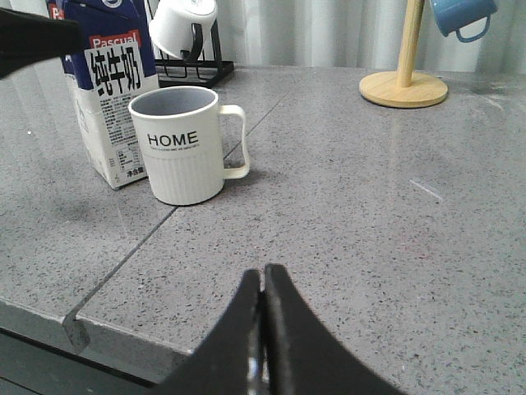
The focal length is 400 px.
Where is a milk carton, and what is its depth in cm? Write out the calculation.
Position in the image: (113, 69)
Endpoints: (72, 96), (157, 80)
Apparent size = sqrt((157 - 72)^2 + (96 - 80)^2) = 86 px
Physical size: about 8.4 cm
Distance from the camera = focal length * physical size / apparent size = 400 * 8.4 / 86 = 39.1 cm
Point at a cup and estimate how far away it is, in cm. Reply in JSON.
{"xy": [176, 118], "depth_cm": 33.8}
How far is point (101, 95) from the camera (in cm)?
38.4
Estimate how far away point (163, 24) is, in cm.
64.3
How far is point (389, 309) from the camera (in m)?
0.270
